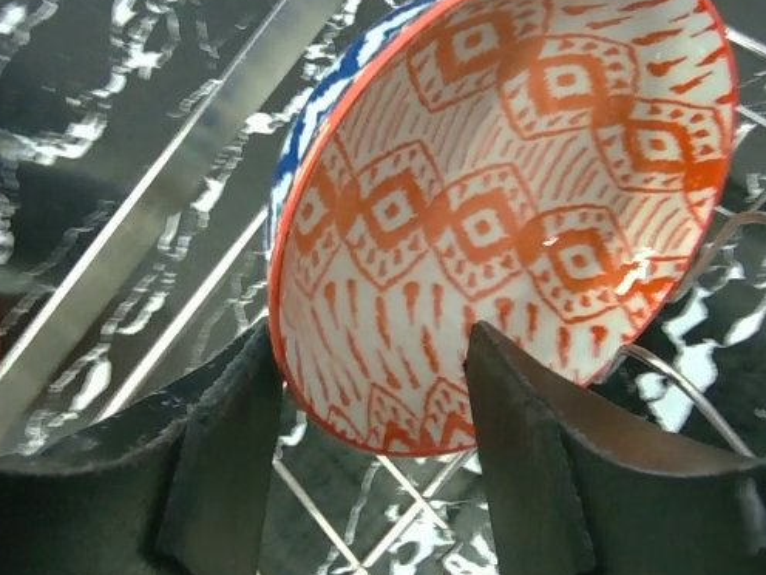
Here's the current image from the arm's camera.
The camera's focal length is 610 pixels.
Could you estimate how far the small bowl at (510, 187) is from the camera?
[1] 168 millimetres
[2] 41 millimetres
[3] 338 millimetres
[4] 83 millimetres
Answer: [1]
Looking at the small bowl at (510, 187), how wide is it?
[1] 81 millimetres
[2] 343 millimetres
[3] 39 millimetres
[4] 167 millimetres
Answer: [1]
